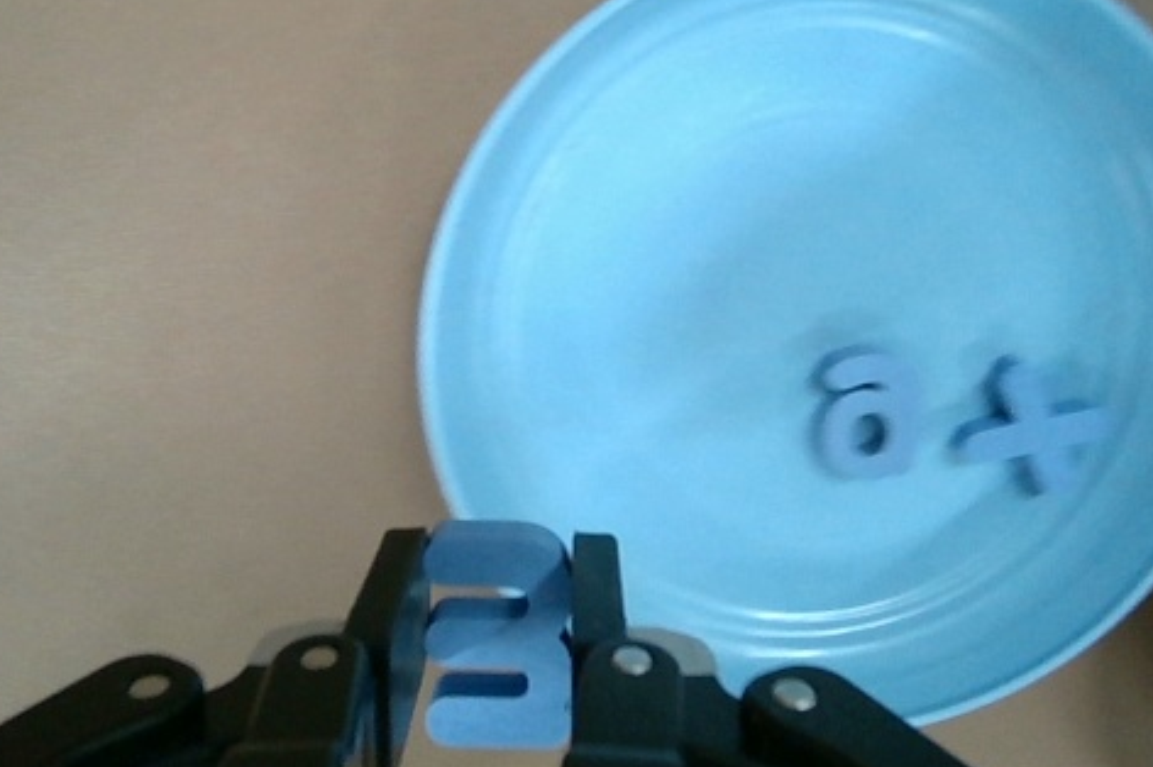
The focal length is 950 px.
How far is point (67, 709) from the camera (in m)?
0.107
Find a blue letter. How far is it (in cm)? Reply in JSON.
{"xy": [497, 633], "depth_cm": 14.8}
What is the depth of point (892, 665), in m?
0.245
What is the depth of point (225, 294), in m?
0.240
